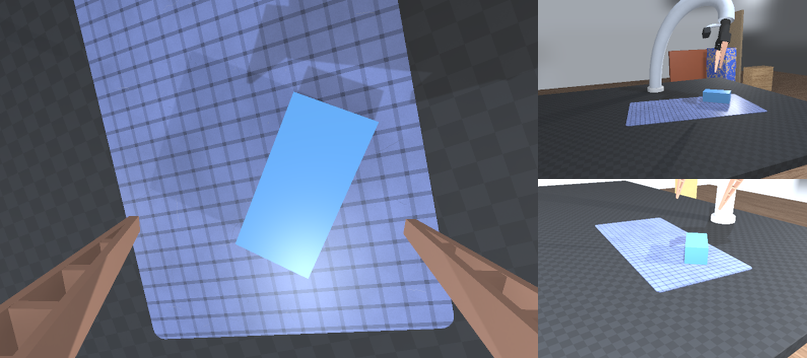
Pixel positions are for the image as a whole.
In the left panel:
The block at pixel 304,183 sits 22.6 centimeters from the camera.
